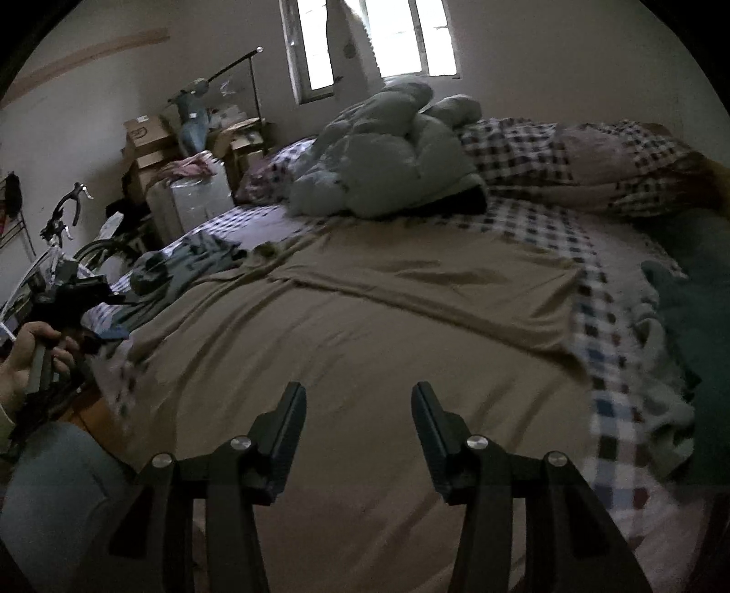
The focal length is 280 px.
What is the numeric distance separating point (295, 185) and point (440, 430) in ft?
2.745

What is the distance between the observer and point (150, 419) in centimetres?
28.1

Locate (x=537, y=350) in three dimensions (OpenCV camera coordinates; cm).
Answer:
(19.9, 3.7, 27.0)

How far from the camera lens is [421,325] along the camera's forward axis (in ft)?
1.053

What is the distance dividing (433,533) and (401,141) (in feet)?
2.219

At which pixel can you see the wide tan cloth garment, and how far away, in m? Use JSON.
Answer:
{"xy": [365, 329], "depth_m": 0.321}

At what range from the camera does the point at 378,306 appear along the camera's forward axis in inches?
14.13

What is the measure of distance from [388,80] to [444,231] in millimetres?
1087

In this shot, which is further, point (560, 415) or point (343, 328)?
point (343, 328)

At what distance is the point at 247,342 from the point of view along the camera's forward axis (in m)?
0.323

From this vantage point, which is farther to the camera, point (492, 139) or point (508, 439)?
point (492, 139)

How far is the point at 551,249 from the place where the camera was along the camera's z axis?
45.4cm

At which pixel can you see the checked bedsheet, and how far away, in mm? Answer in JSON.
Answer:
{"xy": [598, 329], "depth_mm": 287}

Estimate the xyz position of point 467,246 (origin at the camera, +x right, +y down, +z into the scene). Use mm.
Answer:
(196, -129, 476)

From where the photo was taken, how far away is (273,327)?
13.37 inches

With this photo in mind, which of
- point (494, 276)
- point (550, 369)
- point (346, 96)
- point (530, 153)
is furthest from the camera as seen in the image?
point (346, 96)

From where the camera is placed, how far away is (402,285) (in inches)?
15.16

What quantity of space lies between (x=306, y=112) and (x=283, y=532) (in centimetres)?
179.5

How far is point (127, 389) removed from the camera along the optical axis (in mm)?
348
